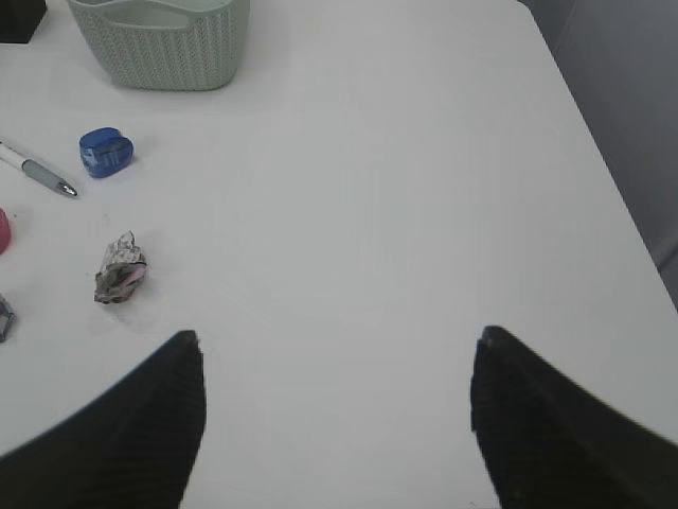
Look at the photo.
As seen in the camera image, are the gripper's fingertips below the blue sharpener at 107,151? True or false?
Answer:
True
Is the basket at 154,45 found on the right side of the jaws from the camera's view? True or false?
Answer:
False
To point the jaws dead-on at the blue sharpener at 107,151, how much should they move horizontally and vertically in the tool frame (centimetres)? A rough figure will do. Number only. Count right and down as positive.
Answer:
[-18, 4]
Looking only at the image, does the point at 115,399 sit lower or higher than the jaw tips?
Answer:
Lower
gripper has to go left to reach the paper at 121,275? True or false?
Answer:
True
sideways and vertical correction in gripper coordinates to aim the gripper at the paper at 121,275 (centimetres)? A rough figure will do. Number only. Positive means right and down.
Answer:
[-14, 10]
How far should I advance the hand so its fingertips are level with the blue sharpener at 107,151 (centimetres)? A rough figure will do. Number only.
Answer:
32
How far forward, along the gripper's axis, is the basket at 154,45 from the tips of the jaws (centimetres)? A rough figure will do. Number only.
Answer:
39
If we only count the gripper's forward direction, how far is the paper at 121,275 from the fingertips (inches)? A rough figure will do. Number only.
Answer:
9
